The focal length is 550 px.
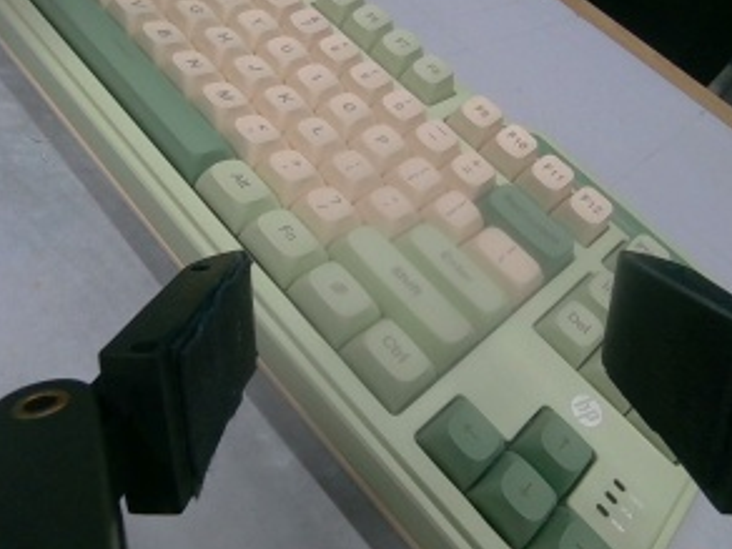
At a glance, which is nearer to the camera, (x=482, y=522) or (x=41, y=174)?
(x=482, y=522)

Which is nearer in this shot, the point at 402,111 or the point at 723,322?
the point at 723,322

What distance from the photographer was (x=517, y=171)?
208mm

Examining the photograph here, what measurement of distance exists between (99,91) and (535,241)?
0.16 meters

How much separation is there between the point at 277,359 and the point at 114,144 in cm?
8.9

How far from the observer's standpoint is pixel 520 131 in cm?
21.2

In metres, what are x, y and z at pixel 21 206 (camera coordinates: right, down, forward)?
(-0.108, -0.021, 0.175)

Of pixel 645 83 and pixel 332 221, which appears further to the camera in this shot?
pixel 645 83

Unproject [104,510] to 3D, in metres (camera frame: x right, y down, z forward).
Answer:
(-0.024, 0.022, 0.052)

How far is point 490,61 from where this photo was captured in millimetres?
325

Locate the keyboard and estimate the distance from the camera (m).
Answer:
(359, 159), 0.189 m

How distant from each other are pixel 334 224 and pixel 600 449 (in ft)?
0.34

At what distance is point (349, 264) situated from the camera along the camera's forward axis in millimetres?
165

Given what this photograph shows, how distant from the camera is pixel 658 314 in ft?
0.28

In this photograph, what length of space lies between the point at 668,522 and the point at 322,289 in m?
0.12

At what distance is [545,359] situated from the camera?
167 millimetres

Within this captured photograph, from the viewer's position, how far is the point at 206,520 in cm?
13.7

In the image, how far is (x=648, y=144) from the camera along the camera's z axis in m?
0.32
